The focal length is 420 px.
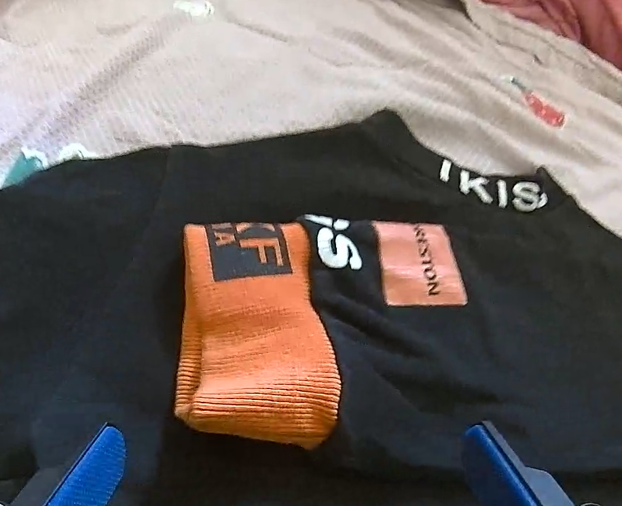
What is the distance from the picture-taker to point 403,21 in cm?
34.9

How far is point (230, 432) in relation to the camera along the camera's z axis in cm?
12.0

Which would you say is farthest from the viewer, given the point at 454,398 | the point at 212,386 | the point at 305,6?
the point at 305,6

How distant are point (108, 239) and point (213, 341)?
6.4 centimetres

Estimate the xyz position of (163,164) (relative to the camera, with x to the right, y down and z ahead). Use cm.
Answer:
(-6.9, -4.4, 18.9)

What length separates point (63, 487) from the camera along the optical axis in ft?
0.23

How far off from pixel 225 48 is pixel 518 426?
0.947ft

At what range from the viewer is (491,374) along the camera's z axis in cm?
16.8

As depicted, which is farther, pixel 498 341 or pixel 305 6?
pixel 305 6

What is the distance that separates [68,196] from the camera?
163mm

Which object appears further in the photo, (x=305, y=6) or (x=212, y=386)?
(x=305, y=6)

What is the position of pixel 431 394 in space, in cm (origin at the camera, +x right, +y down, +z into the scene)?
(4.8, 5.4, 15.2)

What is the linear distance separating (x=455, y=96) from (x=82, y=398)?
306mm

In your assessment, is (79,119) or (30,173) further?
(79,119)

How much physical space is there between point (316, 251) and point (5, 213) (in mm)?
140

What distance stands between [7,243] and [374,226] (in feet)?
0.54

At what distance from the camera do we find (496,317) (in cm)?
18.6

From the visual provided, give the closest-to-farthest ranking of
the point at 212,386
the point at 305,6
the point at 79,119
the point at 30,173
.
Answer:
1. the point at 212,386
2. the point at 30,173
3. the point at 79,119
4. the point at 305,6

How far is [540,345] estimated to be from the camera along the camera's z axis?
0.608ft

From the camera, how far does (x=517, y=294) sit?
0.650 feet

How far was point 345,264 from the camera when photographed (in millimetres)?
170

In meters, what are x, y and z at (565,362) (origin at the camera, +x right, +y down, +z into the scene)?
(0.134, 0.052, 0.184)

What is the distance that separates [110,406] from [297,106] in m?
0.20
